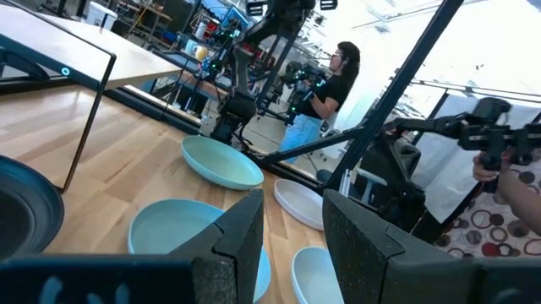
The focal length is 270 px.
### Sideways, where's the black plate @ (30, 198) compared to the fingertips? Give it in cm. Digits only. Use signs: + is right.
-26

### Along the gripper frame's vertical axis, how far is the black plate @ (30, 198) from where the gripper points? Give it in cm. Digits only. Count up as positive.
-8

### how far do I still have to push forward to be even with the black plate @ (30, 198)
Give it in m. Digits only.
0.15

